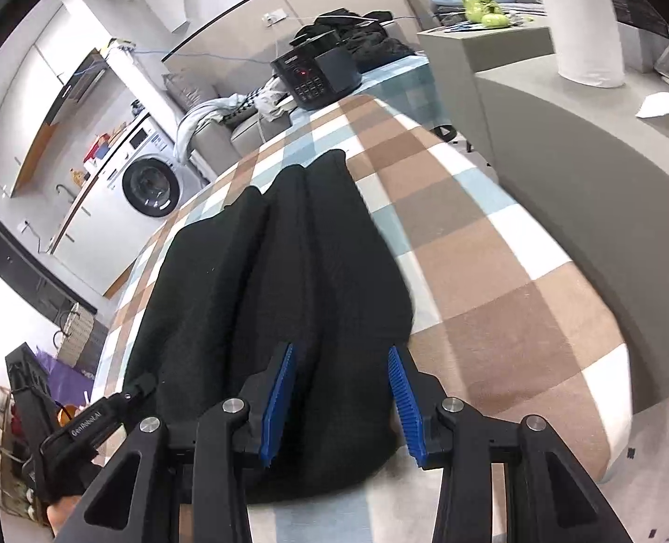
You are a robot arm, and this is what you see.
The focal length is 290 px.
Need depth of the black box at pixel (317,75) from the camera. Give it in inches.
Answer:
about 32.1 inches
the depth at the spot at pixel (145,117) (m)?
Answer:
about 1.441 meters
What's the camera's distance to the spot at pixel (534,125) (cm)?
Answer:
about 20.0 centimeters
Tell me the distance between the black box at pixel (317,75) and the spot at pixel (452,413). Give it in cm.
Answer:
about 104.0 centimeters
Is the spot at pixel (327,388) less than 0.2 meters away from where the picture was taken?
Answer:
yes
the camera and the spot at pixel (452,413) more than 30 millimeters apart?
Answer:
yes
